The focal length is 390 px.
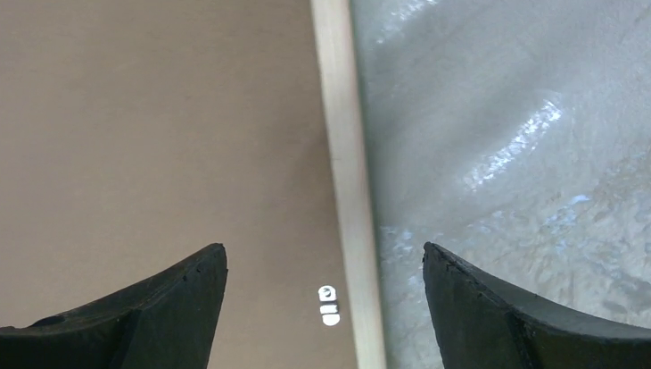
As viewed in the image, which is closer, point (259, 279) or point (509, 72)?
point (509, 72)

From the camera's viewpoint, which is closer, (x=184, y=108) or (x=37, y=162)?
(x=184, y=108)

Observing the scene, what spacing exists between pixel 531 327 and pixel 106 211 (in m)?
0.22

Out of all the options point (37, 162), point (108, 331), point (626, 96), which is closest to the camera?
point (108, 331)

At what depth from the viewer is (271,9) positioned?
0.582 feet

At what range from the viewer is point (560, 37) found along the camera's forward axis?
0.16m

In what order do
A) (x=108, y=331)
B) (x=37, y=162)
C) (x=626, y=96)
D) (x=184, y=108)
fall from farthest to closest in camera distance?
(x=37, y=162), (x=184, y=108), (x=626, y=96), (x=108, y=331)

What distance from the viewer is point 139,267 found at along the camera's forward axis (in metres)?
0.23

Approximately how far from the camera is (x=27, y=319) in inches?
9.92

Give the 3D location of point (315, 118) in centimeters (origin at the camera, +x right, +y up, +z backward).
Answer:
(-0.5, 3.2, -18.9)

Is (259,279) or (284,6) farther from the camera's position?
(259,279)

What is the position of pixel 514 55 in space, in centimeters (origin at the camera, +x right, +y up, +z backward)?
(8.2, 5.6, -16.7)

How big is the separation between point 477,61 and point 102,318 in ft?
0.55

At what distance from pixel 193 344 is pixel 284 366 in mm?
141

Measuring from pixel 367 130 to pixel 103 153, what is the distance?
145mm

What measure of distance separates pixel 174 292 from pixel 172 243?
0.14 m

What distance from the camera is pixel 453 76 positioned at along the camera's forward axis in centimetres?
17.3

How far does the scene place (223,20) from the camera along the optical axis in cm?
18.2

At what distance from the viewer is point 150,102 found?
0.20 metres

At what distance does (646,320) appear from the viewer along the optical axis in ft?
0.63

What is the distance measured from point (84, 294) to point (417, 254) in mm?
205

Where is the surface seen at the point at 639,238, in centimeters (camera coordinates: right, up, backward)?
(14.9, -2.5, -18.0)

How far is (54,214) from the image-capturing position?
227 mm
